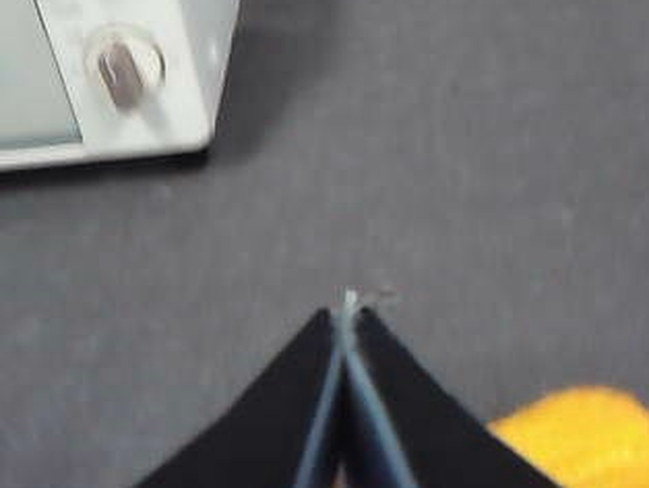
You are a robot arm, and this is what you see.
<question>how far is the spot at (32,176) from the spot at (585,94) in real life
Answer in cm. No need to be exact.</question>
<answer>31</answer>
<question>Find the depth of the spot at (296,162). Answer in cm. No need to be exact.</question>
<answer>50</answer>
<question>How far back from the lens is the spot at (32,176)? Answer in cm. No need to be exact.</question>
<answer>51</answer>
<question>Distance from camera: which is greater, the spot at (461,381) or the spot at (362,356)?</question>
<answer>spot at (461,381)</answer>
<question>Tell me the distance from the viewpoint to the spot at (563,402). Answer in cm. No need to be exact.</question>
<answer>31</answer>
